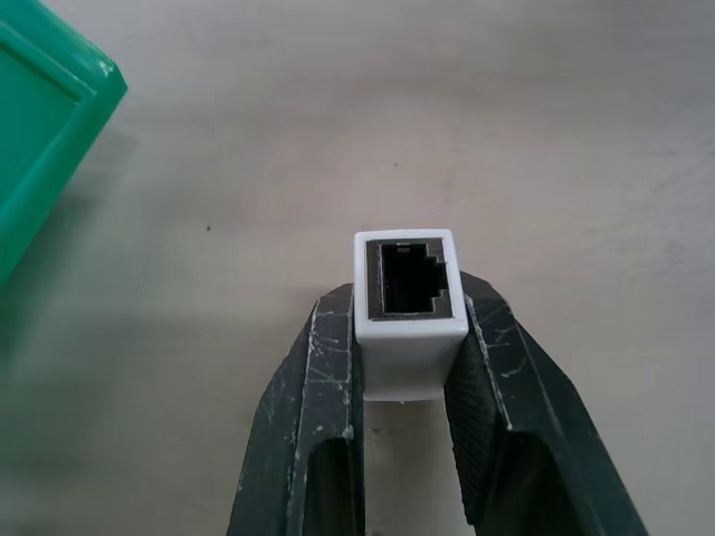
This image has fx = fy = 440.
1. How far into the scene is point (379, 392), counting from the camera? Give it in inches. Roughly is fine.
3 in.
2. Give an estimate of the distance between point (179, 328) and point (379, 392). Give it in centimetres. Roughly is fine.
It comes to 5 cm.
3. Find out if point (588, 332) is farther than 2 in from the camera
yes
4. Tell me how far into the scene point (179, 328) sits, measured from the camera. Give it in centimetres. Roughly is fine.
I'd say 11 cm.
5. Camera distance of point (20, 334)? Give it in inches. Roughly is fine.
Depth: 4 in.
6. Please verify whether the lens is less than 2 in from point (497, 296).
no
